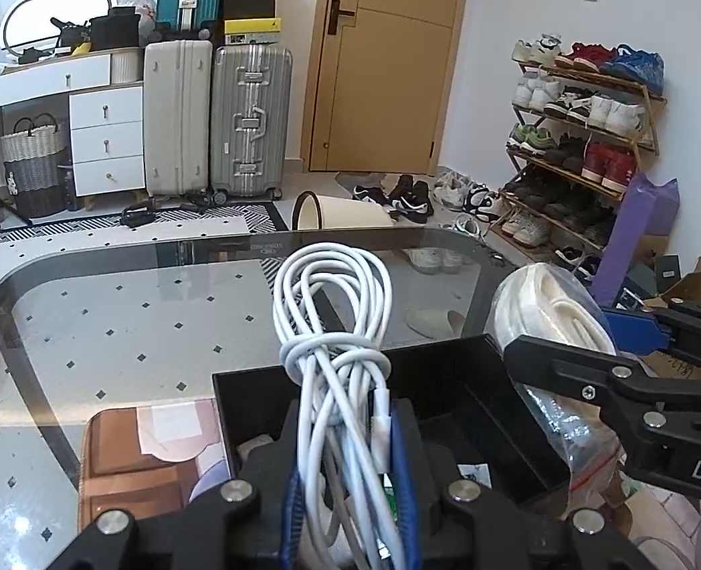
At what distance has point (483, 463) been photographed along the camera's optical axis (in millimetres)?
246

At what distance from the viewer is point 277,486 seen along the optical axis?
7.9 cm

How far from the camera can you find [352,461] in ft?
0.308

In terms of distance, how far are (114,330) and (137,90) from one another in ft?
5.135

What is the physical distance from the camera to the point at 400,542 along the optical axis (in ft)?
0.247

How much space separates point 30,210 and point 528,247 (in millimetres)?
2384

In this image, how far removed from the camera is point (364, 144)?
2.444m

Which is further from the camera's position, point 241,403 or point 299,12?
point 299,12

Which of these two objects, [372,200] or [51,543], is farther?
[372,200]

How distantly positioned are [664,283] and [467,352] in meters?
1.305

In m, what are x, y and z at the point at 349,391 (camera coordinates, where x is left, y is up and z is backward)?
(0.000, -0.029, -0.110)

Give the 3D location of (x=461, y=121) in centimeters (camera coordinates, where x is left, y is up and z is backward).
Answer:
(-69.6, 104.1, -239.6)

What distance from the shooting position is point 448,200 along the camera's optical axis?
6.854 ft

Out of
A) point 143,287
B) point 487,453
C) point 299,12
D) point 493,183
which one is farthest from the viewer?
point 493,183

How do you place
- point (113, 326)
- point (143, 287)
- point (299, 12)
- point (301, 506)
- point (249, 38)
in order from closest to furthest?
point (301, 506), point (113, 326), point (143, 287), point (249, 38), point (299, 12)

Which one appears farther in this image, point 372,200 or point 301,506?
point 372,200

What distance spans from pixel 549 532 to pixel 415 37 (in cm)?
263.4

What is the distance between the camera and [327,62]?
6.868ft

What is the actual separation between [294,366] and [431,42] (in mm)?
2631

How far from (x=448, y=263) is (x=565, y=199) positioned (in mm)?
1338

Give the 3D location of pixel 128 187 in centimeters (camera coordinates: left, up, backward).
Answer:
(101.2, 45.6, -165.2)

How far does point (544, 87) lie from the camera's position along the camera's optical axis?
1.444m

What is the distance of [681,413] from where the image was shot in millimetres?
82
